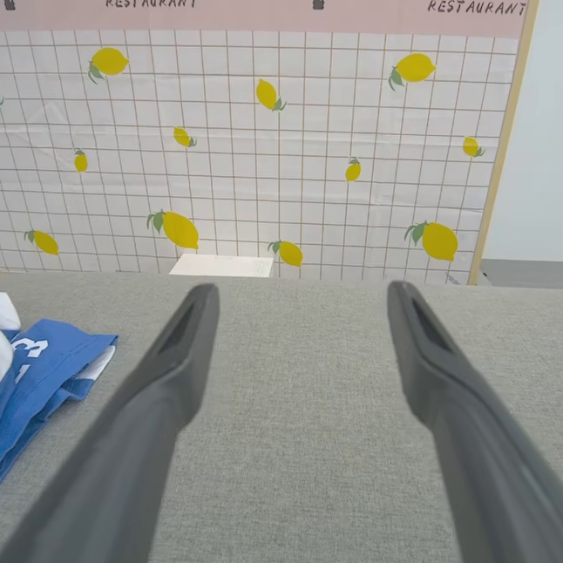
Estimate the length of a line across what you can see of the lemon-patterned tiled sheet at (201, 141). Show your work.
Real size ≈ 46.0 cm
Edges: (199, 252), (205, 30)
Size in pixels = √((205 - 199)² + (252 - 30)²) = 222 px
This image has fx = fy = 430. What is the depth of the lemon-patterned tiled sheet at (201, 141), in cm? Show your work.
Distance from the camera = focal length · real size / size in pixels = 430 · 46.0 / 222 = 89.1 cm
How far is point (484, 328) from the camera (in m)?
0.376
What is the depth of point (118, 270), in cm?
105.1
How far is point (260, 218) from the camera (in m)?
0.954
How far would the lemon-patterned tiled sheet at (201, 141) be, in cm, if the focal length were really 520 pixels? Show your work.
Distance from the camera = focal length · real size / size in pixels = 520 · 46.0 / 222 = 107.7 cm
